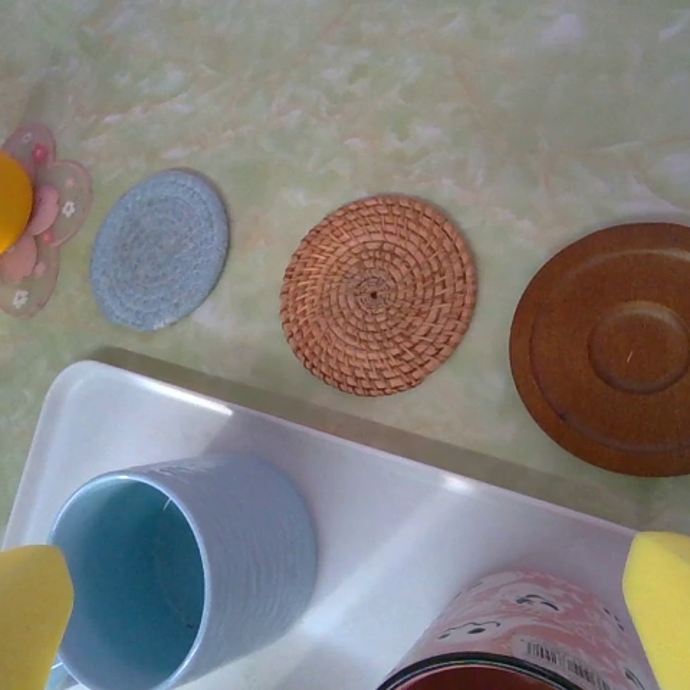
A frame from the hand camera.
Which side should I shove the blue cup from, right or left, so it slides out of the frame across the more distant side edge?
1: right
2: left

2

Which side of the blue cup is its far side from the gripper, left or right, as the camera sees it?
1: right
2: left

2

